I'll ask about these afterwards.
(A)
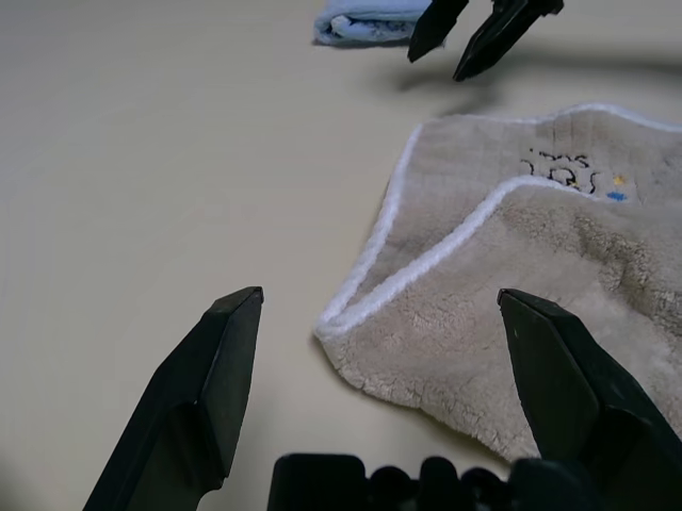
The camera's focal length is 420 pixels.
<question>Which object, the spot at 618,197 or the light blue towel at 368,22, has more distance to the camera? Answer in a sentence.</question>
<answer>In this photo, of the spot at 618,197 and the light blue towel at 368,22, the more distant one is the light blue towel at 368,22.</answer>
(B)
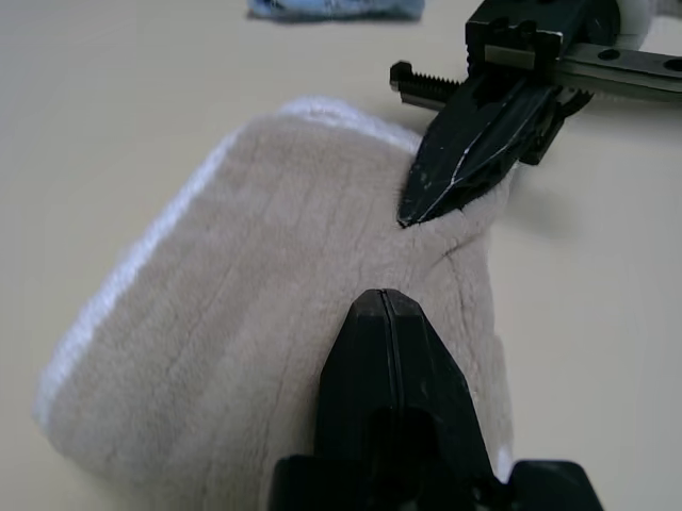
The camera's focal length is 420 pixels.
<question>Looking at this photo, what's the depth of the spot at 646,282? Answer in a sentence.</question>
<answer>From the lens, the spot at 646,282 is about 0.177 m away.</answer>
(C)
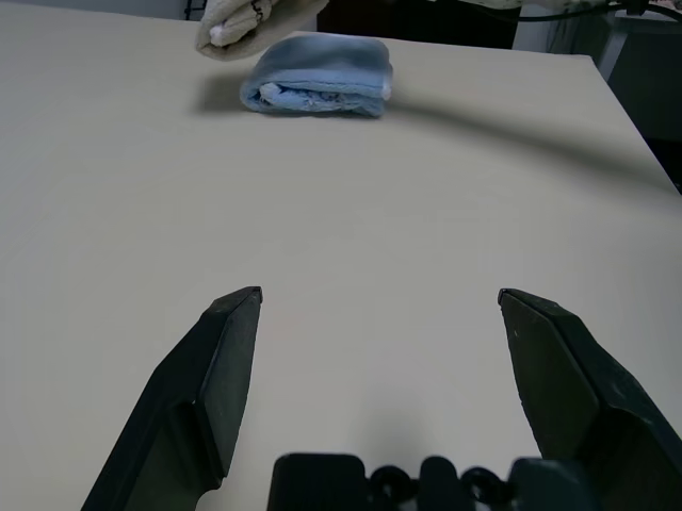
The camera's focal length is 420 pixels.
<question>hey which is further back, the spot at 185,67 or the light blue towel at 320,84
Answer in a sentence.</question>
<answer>Of the spot at 185,67 and the light blue towel at 320,84, the more remote from the camera is the spot at 185,67.</answer>
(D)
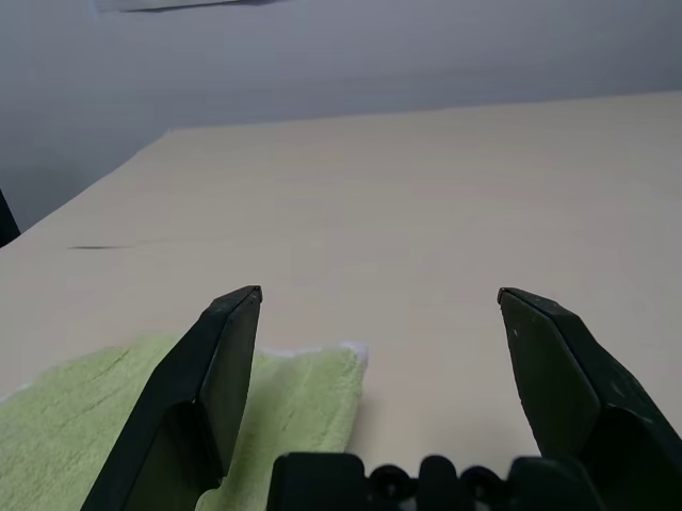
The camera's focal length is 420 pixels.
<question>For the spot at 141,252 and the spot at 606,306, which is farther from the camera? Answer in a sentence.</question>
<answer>Given the spot at 141,252 and the spot at 606,306, the farther one from the lens is the spot at 141,252.</answer>
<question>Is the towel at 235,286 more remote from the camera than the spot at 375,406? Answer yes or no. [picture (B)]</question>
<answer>yes</answer>
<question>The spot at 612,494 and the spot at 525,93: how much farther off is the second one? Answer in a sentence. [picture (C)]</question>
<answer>The additional distance from the camera to the spot at 525,93, beyond the spot at 612,494, is 0.457 m.</answer>
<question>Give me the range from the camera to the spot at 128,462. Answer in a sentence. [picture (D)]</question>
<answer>The distance from the camera to the spot at 128,462 is 0.064 m.</answer>
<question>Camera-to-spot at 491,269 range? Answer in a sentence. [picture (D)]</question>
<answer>The camera is separated from the spot at 491,269 by 0.274 m.</answer>
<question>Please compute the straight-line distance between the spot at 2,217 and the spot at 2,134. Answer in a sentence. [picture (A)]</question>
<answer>The spot at 2,217 and the spot at 2,134 sit about 0.140 m from each other.</answer>
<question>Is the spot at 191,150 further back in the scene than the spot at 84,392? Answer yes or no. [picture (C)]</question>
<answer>yes</answer>
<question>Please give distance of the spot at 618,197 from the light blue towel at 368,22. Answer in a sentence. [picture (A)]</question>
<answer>The estimated distance from the light blue towel at 368,22 to the spot at 618,197 is 0.340 m.</answer>
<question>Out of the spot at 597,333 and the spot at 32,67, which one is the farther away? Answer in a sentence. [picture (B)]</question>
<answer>For the spot at 597,333 versus the spot at 32,67, the deeper object is the spot at 32,67.</answer>
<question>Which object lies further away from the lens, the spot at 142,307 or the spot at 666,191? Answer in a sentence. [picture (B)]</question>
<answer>When the spot at 142,307 and the spot at 666,191 are compared by camera distance, the farther is the spot at 666,191.</answer>
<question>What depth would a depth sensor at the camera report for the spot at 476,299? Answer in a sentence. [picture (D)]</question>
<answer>From the lens, the spot at 476,299 is about 0.245 m away.</answer>
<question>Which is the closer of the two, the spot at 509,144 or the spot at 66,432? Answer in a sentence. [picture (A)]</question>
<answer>Between the spot at 509,144 and the spot at 66,432, the lens is nearest to the spot at 66,432.</answer>
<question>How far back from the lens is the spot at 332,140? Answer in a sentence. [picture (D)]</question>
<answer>The distance from the camera to the spot at 332,140 is 0.578 m.</answer>
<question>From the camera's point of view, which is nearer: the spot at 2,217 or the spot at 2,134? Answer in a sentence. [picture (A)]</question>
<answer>When the spot at 2,217 and the spot at 2,134 are compared by distance to the camera, the closer is the spot at 2,217.</answer>
